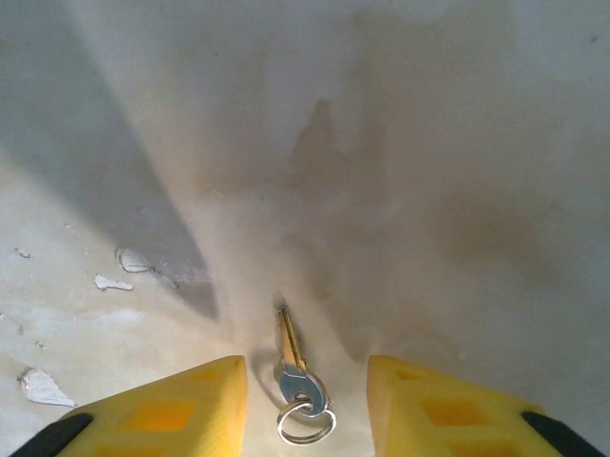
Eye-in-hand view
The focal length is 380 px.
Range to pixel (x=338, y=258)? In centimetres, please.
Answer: 8.7
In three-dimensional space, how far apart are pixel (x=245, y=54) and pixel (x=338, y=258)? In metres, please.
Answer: 0.048
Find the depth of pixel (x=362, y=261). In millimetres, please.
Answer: 86
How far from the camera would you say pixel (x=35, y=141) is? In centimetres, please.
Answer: 8.7
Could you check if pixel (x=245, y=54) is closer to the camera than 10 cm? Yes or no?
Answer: yes
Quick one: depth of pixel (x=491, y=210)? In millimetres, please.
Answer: 79
